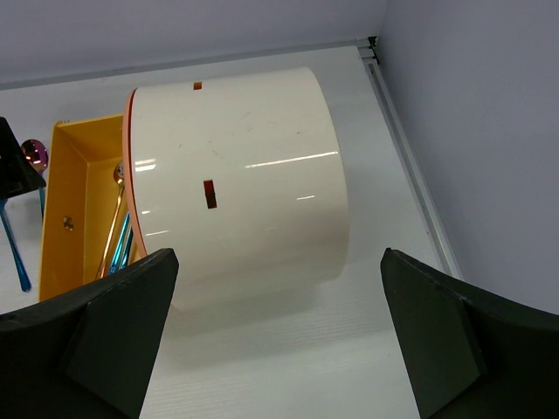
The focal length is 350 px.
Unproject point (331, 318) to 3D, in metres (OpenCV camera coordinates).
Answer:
(0.072, 0.144, 0.449)

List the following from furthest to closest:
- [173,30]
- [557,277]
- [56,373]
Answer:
[173,30]
[557,277]
[56,373]

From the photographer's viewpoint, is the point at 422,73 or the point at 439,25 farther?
the point at 422,73

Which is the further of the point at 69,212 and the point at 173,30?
the point at 173,30

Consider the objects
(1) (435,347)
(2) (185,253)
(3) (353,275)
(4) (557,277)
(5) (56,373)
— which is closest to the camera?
(5) (56,373)

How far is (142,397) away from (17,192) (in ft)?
1.432

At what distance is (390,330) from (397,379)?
5.7 cm

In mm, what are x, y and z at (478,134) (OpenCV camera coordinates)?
(264, -96, 445)

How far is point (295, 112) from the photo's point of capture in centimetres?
28.2

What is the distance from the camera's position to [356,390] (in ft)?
1.349

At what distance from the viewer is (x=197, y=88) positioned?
0.303 m

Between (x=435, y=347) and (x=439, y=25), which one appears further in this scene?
(x=439, y=25)

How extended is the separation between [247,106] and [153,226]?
4.80 inches

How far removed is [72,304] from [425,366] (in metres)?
0.101

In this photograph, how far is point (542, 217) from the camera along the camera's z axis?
0.368m

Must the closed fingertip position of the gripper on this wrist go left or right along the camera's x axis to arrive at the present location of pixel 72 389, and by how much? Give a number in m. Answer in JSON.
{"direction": "left", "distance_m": 0.046}

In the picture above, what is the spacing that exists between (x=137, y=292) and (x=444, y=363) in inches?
3.65

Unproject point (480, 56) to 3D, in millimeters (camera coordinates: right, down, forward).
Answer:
(254, -189, 423)

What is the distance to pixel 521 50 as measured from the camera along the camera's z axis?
36.5 cm

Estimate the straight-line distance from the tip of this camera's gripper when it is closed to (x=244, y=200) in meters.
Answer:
0.119

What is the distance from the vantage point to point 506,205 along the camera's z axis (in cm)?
41.6

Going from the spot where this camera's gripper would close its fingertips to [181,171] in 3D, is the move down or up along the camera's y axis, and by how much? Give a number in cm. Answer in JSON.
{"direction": "up", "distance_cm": 4.9}

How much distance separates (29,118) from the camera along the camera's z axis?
0.602 m

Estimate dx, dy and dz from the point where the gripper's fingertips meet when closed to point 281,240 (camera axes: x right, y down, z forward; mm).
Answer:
(4, 5, 129)

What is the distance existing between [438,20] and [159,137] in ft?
1.471

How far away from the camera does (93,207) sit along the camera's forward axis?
16.23 inches

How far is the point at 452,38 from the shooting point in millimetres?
467
